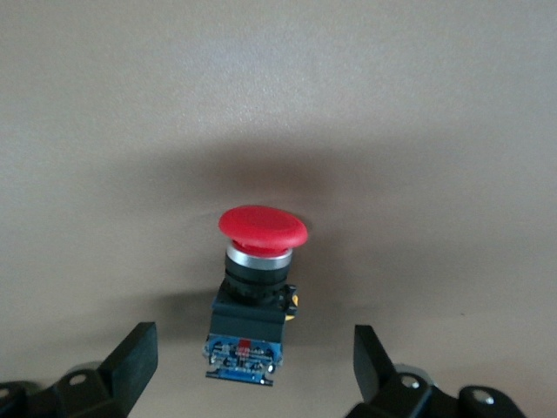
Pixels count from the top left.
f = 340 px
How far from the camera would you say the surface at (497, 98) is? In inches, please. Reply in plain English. Looking through the camera, the surface at (497, 98) is about 6.0 inches away.
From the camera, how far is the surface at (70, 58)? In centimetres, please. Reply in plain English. The depth of the surface at (70, 58) is 14.9 centimetres.
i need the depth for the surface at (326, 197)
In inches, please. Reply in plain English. In this image, the depth of the surface at (326, 197) is roughly 6.4 inches.
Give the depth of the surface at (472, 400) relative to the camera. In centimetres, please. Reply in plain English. Measured from the camera, the surface at (472, 400) is 9.5 centimetres away.
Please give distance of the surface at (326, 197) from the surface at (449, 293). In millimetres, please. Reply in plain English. A straight line from the surface at (326, 197) to the surface at (449, 293) would be 83 millimetres long.
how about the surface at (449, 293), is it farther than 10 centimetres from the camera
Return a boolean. true
